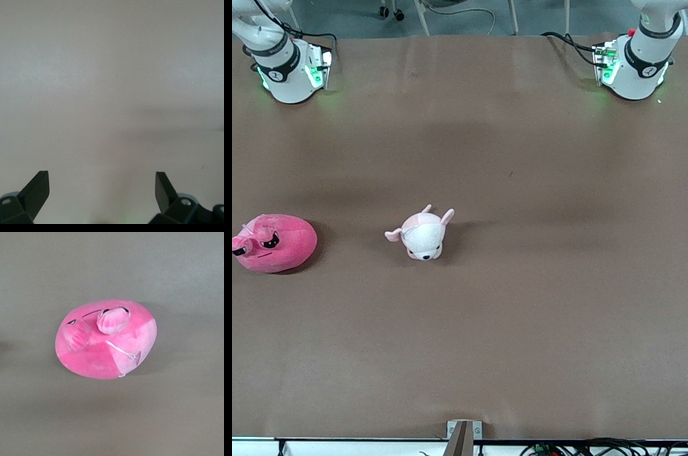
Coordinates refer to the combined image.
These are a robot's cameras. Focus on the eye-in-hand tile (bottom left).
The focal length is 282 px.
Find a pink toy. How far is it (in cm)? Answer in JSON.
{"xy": [106, 338], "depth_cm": 45.0}
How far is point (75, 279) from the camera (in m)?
0.57
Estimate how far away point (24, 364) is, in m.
0.62
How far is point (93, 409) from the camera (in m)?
0.64
